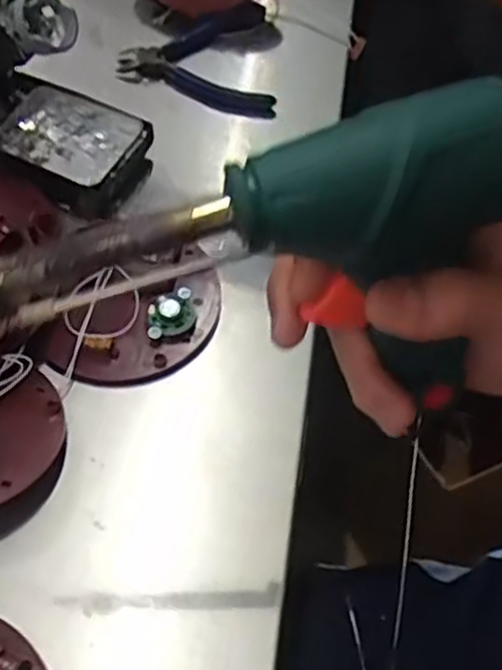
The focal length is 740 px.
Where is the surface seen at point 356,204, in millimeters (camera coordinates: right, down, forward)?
(30, -37, 216)

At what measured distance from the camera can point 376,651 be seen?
1.574 ft

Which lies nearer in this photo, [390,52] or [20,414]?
[20,414]

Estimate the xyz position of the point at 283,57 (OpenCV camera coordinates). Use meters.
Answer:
(0.026, -0.234, 0.654)

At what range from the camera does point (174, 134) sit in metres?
0.627

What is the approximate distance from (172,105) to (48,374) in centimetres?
27.3

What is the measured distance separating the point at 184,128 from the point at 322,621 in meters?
0.398

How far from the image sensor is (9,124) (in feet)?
1.788

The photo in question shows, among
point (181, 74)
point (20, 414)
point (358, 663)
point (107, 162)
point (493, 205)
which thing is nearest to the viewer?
point (493, 205)

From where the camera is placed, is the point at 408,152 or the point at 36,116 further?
the point at 36,116

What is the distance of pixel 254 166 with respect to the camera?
219 mm

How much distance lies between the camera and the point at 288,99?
61.7cm

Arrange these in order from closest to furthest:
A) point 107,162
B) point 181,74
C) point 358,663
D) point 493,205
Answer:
point 493,205 < point 358,663 < point 107,162 < point 181,74

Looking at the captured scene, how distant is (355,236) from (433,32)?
2.440 ft

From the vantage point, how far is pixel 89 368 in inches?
17.17

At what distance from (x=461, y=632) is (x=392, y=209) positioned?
35.8 cm

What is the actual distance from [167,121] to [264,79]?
0.089m

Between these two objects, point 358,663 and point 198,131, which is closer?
point 358,663

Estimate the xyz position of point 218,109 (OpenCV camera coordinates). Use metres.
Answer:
(-0.026, -0.175, 0.598)

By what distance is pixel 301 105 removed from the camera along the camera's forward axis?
0.632 m

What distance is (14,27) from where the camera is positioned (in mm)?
449

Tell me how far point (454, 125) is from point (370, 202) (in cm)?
3.0

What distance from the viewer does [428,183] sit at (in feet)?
0.714
